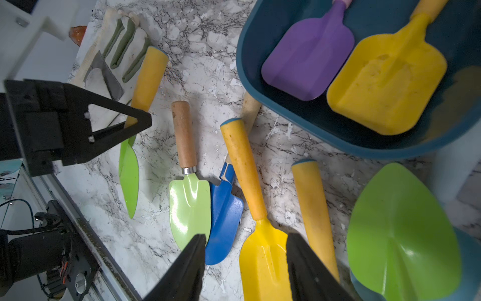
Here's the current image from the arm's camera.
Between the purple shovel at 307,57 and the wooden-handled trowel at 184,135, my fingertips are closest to the wooden-handled trowel.
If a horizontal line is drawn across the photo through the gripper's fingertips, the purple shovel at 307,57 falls above it.
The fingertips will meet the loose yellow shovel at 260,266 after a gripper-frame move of 0.020 meters to the right, 0.100 meters down and 0.049 meters forward.
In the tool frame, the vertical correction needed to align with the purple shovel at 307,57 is 0.090 meters up.
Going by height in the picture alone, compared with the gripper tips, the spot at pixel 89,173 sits higher.
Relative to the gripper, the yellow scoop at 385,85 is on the right.
